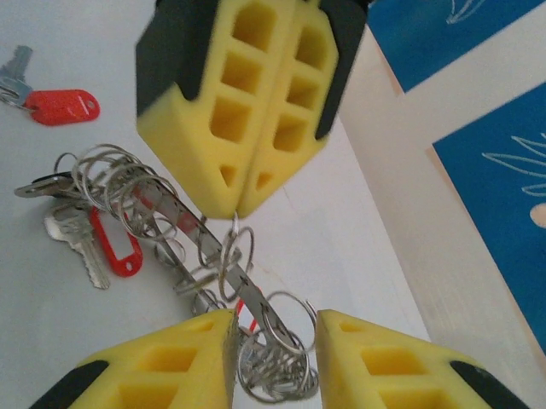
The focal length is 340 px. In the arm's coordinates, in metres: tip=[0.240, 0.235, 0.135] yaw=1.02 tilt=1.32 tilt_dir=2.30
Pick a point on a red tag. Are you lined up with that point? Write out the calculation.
Red tag: at (61, 106)
Where the gripper would land if it went straight down: (81, 389)
Offset right in the image ≈ -0.073 m
Offset up in the image ≈ 0.150 m
Image right, in the arm's axes = (cos(yaw), sin(yaw)) = (cos(1.02), sin(1.02)) = (0.523, 0.852)
Image up, in the arm's axes = (-sin(yaw), cos(yaw)) = (-0.852, 0.523)
Move = offset right × image right + offset up × image up = -0.073 × (0.523, 0.852) + 0.150 × (-0.852, 0.523) = (-0.166, 0.016) m
Goal = tip + move = (0.240, 0.235) + (-0.166, 0.016) = (0.074, 0.251) m
Distance to move = √((-0.166)² + 0.016²) = 0.167 m
Lined up (within 0.02 m)? 0.167 ≥ 0.02, so no
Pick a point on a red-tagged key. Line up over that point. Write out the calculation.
Red-tagged key: at (128, 266)
Where the gripper would land if it went straight down: (81, 389)
Offset right in the image ≈ 0.002 m
Offset up in the image ≈ 0.067 m
Image right, in the arm's axes = (cos(yaw), sin(yaw)) = (cos(1.02), sin(1.02)) = (0.523, 0.852)
Image up, in the arm's axes = (-sin(yaw), cos(yaw)) = (-0.852, 0.523)
Move = offset right × image right + offset up × image up = 0.002 × (0.523, 0.852) + 0.067 × (-0.852, 0.523) = (-0.056, 0.037) m
Goal = tip + move = (0.240, 0.235) + (-0.056, 0.037) = (0.184, 0.272) m
Distance to move = √((-0.056)² + 0.037²) = 0.067 m
Lined up to begin with (within 0.02 m)? 0.067 ≥ 0.02, so no
